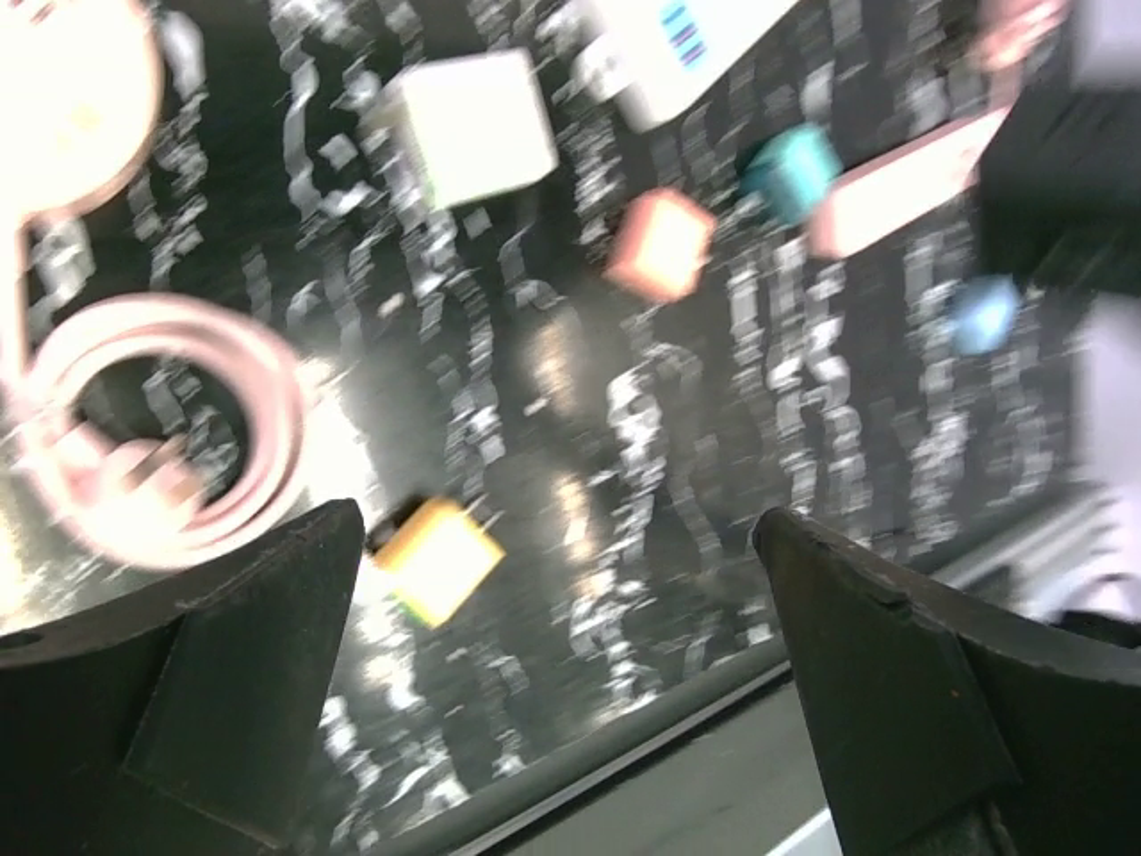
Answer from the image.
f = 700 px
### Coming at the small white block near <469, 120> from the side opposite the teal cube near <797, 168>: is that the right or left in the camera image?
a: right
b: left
b

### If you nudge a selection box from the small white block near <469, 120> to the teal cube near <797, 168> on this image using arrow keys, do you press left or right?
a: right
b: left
a

